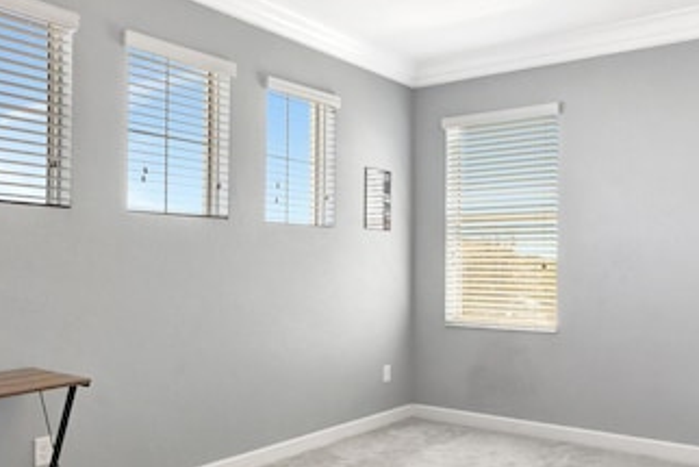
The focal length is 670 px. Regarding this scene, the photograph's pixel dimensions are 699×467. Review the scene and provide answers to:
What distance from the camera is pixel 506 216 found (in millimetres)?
4722

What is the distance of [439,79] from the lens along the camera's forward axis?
5.09 meters

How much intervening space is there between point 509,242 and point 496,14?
61.1 inches

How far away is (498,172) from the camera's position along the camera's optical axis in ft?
15.7

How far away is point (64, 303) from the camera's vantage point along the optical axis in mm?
3229

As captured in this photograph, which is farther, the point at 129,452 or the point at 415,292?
the point at 415,292

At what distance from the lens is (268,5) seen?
410cm

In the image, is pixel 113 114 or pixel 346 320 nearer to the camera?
pixel 113 114

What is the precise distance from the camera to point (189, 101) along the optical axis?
3.79 metres

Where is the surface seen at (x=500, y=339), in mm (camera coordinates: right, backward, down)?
(1089, -4674, 767)

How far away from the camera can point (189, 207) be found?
378 centimetres

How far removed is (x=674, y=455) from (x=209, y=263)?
9.69 ft

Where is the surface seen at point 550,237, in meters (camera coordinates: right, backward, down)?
(1.39, -4.48, 0.03)

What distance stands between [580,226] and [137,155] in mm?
2680

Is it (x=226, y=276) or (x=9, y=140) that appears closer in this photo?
(x=9, y=140)

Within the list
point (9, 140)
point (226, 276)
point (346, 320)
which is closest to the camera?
point (9, 140)

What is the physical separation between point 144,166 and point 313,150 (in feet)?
4.07

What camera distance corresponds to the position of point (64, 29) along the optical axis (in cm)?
328

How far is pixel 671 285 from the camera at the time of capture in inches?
151

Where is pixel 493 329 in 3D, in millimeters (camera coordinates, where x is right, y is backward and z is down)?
(1052, -4725, 694)

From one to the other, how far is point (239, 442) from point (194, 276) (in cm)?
100

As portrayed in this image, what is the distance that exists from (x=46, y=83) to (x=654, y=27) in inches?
130

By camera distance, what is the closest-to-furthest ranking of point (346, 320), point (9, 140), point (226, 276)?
point (9, 140), point (226, 276), point (346, 320)
